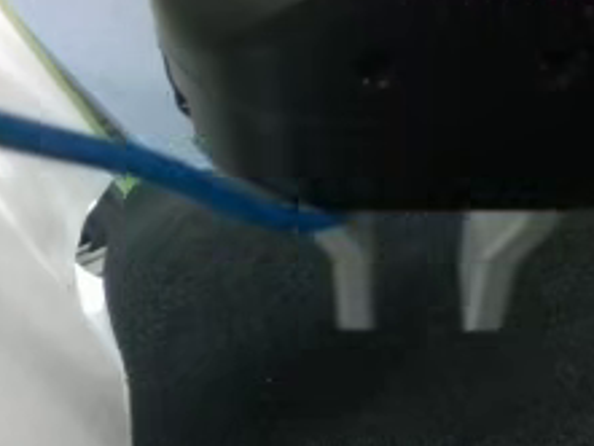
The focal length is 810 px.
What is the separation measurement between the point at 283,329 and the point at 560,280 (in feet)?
0.72

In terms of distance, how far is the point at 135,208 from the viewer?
31.26 inches

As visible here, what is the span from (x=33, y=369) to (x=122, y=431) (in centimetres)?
10.4

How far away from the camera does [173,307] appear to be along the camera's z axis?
0.69m

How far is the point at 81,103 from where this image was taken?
825 mm

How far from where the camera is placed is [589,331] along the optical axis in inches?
21.27

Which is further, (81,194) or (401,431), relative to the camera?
(81,194)

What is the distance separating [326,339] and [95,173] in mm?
307

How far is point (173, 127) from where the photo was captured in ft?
3.05

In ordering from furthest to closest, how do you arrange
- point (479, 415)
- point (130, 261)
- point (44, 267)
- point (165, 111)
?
1. point (165, 111)
2. point (130, 261)
3. point (44, 267)
4. point (479, 415)

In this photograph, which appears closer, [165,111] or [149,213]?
[149,213]

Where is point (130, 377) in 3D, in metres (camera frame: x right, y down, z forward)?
(-0.136, 0.127, 0.678)

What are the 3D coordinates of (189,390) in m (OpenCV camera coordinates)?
(-0.086, 0.134, 0.654)

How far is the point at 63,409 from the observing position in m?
0.57

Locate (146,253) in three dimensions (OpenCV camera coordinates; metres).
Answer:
(-0.132, 0.028, 0.730)

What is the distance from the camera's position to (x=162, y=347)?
0.68 meters

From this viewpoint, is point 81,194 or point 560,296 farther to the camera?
point 81,194

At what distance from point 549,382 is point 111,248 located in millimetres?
413

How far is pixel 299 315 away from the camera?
65.1cm

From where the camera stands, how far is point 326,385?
2.008 ft

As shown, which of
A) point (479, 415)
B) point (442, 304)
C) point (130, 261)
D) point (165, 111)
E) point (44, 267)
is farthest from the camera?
point (165, 111)

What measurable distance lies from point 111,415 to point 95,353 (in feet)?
0.18

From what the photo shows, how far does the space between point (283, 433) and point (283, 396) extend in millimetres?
30
